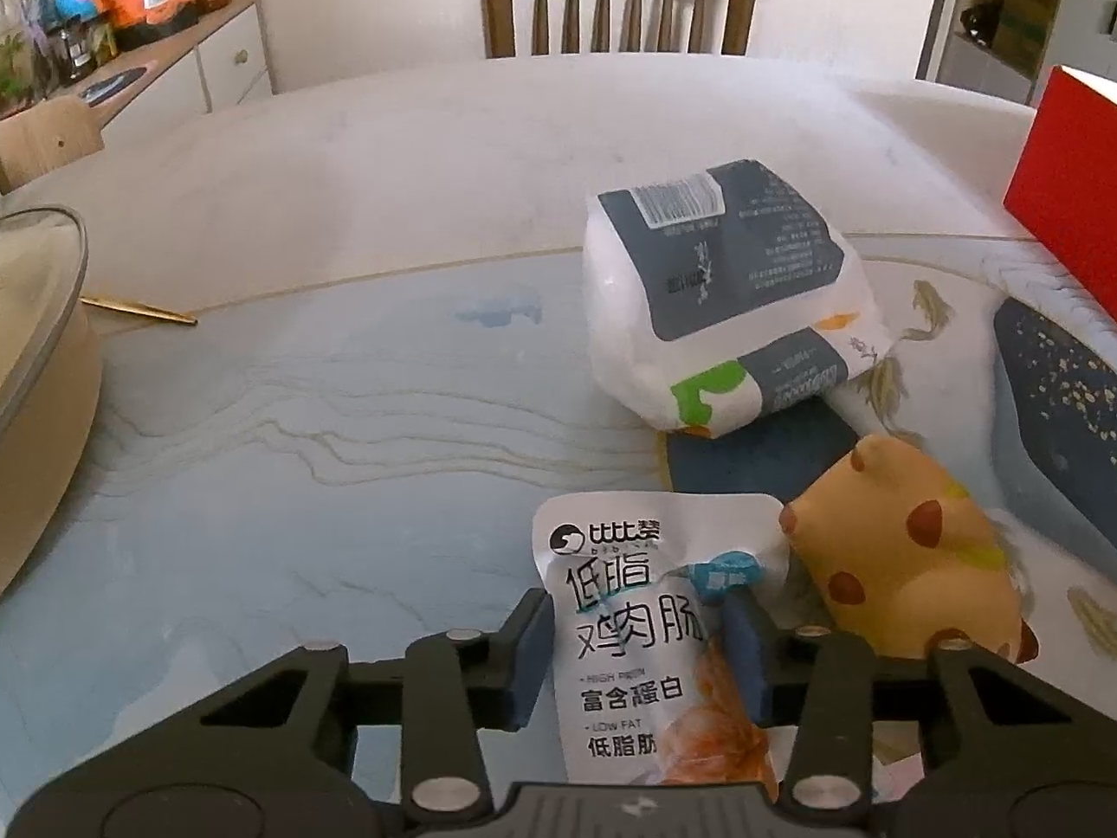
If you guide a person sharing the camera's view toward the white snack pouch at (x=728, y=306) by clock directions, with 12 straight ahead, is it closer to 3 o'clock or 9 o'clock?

3 o'clock

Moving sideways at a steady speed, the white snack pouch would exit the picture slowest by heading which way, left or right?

left

